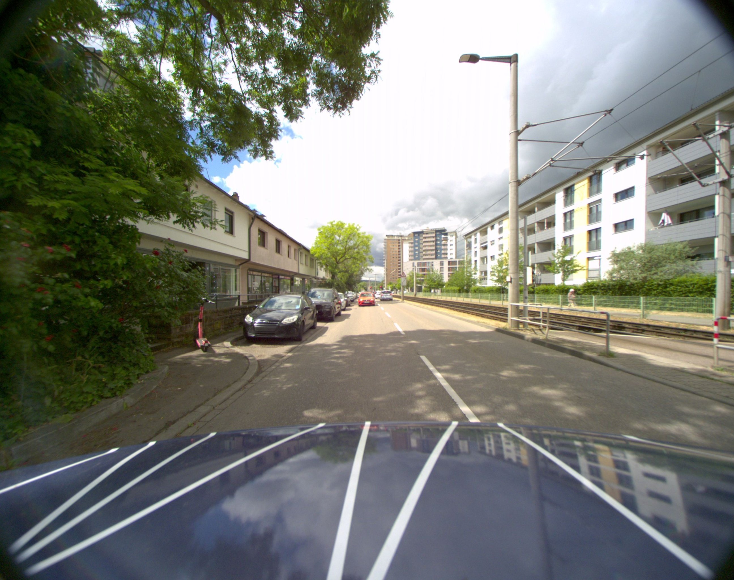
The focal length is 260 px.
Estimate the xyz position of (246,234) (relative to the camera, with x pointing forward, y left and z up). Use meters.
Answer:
(16.40, 7.75, 3.70)

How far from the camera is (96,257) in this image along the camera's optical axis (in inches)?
109

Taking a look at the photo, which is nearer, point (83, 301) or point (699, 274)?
point (83, 301)

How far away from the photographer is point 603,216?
24411mm

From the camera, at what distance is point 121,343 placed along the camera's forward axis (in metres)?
3.93

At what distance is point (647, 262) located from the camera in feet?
54.7

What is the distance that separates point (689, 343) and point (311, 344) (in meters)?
11.7

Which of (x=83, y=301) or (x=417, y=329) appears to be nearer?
(x=83, y=301)

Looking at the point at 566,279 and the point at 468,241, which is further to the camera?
the point at 468,241

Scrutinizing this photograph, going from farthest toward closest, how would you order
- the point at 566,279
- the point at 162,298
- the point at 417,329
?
1. the point at 566,279
2. the point at 417,329
3. the point at 162,298

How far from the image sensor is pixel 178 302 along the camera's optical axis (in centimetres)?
438

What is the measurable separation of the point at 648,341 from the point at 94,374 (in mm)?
13748

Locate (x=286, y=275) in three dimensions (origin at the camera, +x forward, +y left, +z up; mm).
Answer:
(25773, 8232, 1742)

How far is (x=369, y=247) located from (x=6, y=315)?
34.0 meters

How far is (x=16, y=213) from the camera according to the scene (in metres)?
2.32

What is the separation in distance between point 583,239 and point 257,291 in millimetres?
31941

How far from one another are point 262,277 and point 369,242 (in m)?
15.0

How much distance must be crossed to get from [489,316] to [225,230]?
17450 mm

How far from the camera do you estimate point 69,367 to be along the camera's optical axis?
329 centimetres

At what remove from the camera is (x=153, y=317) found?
3414 mm

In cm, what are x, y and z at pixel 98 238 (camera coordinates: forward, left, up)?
(275, 288, 58)

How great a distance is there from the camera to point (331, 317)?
13.3m

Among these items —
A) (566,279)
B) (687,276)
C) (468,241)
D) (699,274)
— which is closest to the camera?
(687,276)
